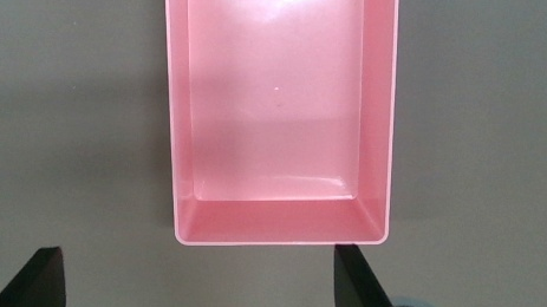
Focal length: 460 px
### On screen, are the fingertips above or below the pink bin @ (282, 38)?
below

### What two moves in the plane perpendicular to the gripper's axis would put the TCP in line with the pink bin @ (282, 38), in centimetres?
8.1 right, then 7.2 up

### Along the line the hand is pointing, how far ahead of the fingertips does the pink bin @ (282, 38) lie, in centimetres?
41.8

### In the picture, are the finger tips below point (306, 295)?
no

